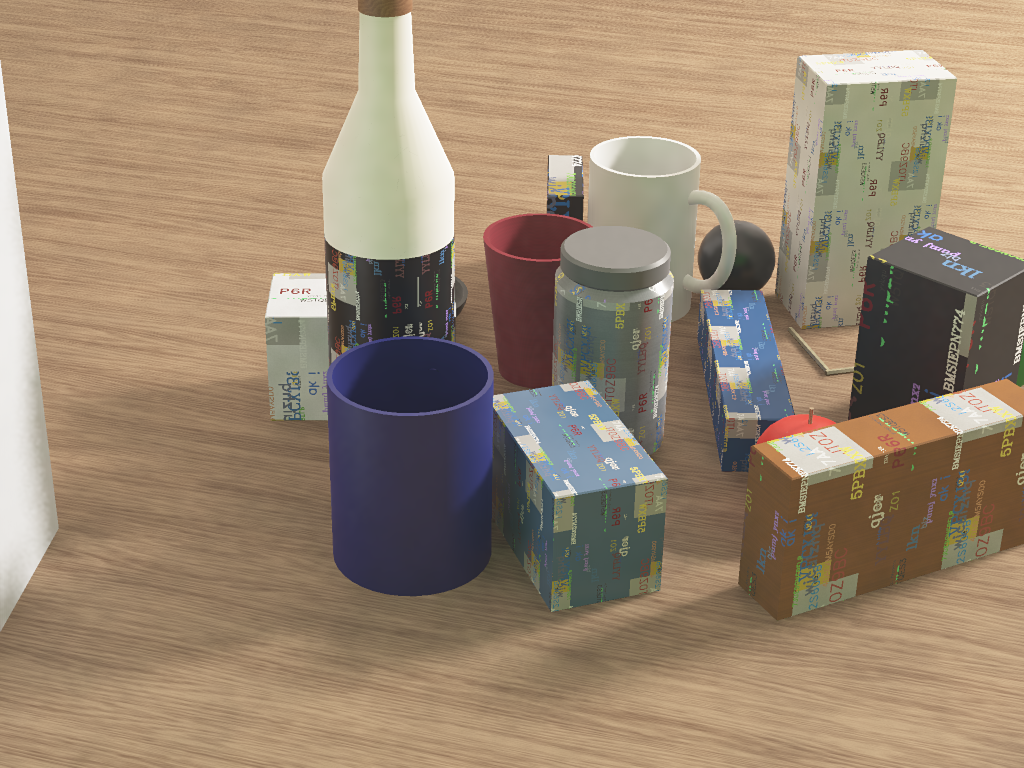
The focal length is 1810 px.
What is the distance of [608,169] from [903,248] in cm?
22.5

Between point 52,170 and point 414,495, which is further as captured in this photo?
point 52,170

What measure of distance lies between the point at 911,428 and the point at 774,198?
1.783 feet

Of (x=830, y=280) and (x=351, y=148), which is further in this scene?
(x=830, y=280)

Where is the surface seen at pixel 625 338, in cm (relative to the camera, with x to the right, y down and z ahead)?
(6.7, -2.7, 107.1)

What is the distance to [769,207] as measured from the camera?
148.2cm

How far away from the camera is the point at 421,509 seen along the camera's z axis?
3.183ft

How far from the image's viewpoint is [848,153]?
122.8cm

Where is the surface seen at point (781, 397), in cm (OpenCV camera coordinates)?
(16.7, 0.8, 112.2)

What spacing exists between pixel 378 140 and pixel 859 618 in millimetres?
373

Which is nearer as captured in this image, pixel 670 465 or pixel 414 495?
pixel 414 495

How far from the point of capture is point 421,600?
99.3 centimetres

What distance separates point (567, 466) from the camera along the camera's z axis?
977mm

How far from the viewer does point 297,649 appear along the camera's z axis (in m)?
0.953

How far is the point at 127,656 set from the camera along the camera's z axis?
94.6 centimetres

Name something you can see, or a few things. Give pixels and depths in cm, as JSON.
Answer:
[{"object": "mug", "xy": [411, 464], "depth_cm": 95.6}]

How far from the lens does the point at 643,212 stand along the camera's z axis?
1247 millimetres

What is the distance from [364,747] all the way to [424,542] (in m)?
0.135
